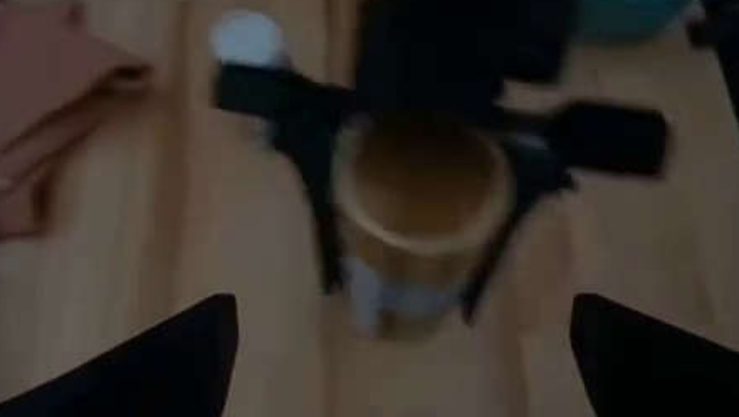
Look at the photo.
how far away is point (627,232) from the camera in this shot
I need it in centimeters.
Roughly 41.1 centimeters
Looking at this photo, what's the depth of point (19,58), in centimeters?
Roughly 45.0 centimeters
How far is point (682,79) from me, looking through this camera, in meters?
Roughly 0.461 meters
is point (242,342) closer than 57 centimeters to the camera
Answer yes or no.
Yes
